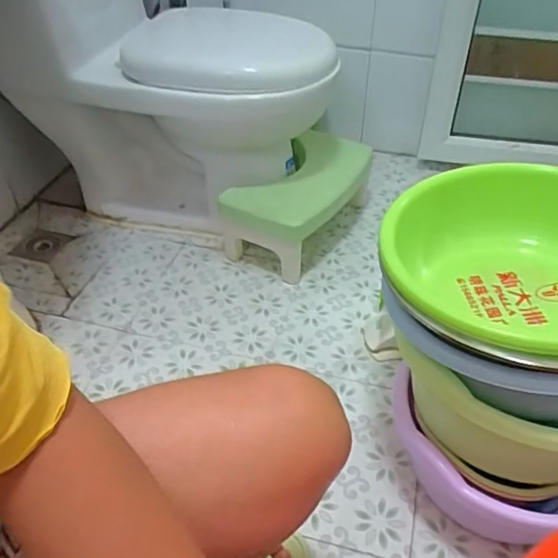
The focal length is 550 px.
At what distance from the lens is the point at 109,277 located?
129.6 centimetres

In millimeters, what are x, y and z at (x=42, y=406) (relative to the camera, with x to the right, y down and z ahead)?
(-132, 71, 312)

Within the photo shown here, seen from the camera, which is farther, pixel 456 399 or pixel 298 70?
pixel 298 70

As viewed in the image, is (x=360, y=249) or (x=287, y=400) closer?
(x=287, y=400)

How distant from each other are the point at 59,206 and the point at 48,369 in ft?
4.313

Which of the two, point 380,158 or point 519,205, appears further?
point 380,158

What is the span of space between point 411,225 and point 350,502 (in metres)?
0.430

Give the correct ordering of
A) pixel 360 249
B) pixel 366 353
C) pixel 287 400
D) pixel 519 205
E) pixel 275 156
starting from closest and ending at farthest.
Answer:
pixel 287 400, pixel 519 205, pixel 366 353, pixel 275 156, pixel 360 249

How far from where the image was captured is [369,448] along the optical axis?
2.961 ft

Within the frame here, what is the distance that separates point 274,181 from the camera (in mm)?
1238

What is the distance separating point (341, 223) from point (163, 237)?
0.463 metres

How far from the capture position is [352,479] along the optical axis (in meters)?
0.862

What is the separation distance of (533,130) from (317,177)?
594 millimetres

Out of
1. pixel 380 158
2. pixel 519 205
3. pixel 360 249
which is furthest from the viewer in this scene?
pixel 380 158

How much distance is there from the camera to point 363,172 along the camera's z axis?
4.142 ft

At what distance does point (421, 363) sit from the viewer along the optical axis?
0.625 meters

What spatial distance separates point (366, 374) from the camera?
1030mm

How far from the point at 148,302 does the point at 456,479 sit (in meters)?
0.762

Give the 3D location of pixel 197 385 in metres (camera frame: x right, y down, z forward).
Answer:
(-0.066, 0.087, 0.450)

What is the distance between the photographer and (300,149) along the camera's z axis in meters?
1.376

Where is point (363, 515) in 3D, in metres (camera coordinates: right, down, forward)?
(0.128, 0.355, 0.822)

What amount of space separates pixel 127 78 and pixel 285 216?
43.5 centimetres

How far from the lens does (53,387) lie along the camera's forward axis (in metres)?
0.318
